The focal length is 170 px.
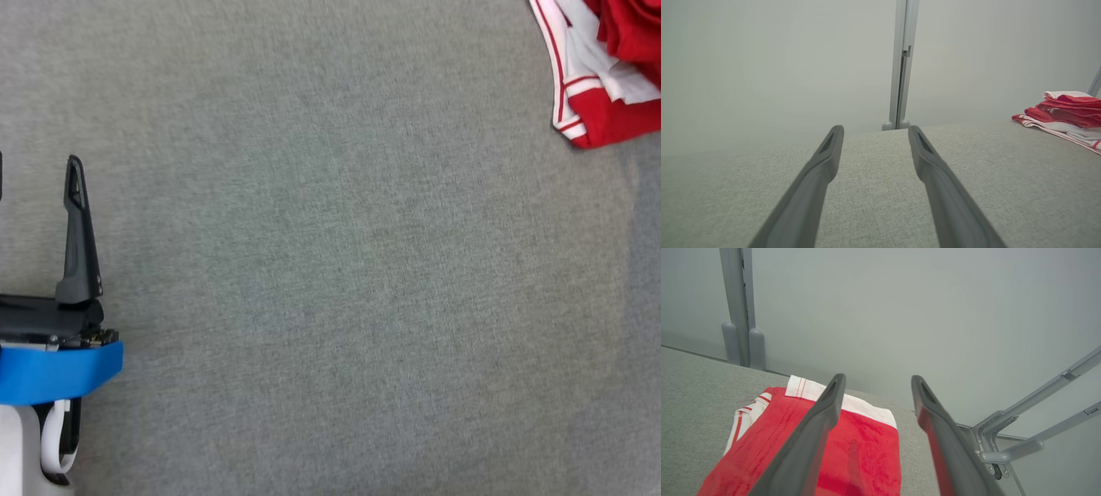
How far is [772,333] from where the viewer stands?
490 millimetres

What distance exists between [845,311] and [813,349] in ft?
0.562

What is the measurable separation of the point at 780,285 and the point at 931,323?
1.355 feet

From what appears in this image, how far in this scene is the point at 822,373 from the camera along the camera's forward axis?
1.991ft

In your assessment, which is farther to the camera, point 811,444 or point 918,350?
point 918,350

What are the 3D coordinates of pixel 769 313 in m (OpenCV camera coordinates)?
(-0.295, -0.150, 0.450)

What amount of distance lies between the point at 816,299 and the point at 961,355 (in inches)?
18.87

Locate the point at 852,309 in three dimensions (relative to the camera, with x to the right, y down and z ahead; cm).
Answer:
(-7.5, -16.3, 46.1)

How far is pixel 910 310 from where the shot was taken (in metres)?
0.475

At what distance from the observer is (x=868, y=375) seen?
0.627 meters

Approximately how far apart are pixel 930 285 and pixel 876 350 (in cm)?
24.4

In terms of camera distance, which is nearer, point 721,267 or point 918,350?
point 721,267

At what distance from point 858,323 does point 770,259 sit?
24.4 centimetres

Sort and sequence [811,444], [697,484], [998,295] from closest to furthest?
[811,444] → [697,484] → [998,295]

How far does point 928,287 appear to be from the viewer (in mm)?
435

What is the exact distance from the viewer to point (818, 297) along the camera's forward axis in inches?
17.01

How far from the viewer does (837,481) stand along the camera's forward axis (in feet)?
0.578

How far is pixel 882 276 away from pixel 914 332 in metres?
0.184

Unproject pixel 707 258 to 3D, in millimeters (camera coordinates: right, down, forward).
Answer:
(-380, -244, 351)

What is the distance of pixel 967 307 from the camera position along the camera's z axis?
47.5 cm

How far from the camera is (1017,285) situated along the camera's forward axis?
1.412ft

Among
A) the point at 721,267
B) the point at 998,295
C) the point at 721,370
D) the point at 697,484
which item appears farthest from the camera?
the point at 998,295

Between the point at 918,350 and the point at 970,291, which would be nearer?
the point at 970,291
